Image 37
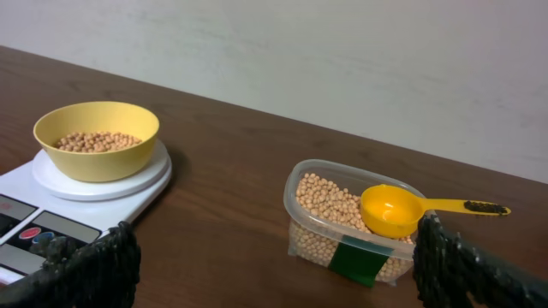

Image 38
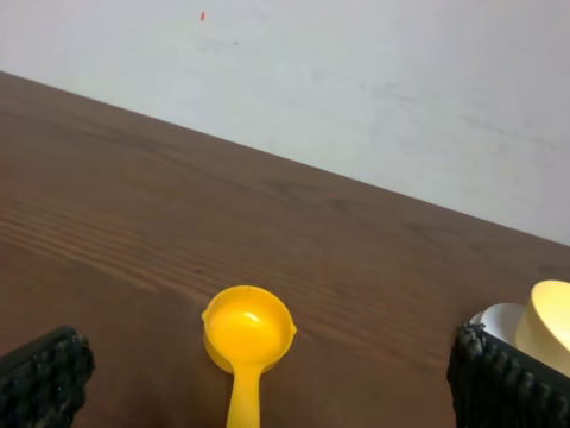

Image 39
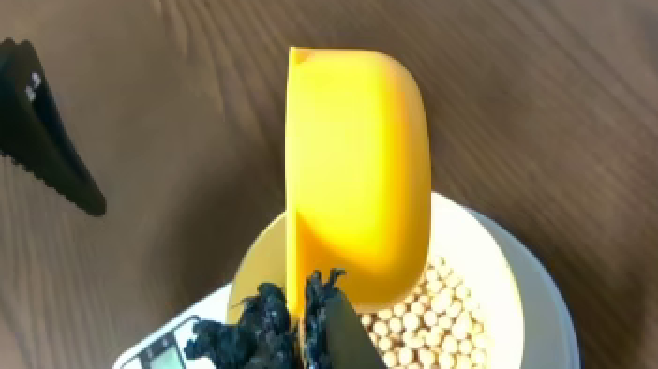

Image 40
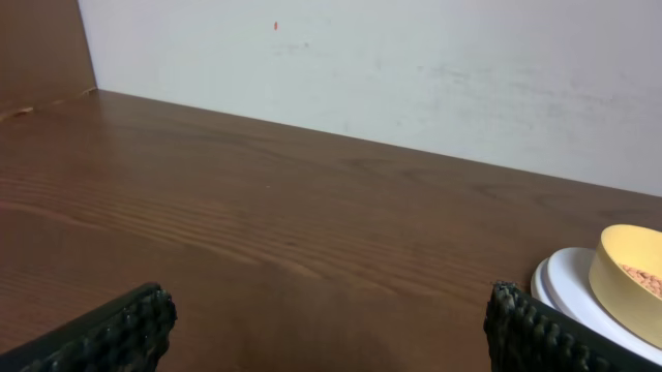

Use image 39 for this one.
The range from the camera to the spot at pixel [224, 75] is 440 millimeters.
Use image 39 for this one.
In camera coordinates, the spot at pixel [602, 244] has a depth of 323 millimeters.
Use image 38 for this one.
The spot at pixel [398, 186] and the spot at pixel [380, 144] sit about 77 millimeters from each other.
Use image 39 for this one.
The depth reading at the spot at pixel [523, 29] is 397 millimeters.
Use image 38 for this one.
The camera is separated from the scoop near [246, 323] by 307 millimeters.
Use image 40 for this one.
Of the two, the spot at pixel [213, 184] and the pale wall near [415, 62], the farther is the pale wall near [415, 62].
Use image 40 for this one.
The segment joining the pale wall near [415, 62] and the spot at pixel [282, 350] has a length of 458 millimeters.
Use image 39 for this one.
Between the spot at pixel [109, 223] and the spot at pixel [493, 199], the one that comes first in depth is the spot at pixel [493, 199].
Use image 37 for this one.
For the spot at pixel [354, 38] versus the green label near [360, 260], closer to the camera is the green label near [360, 260].
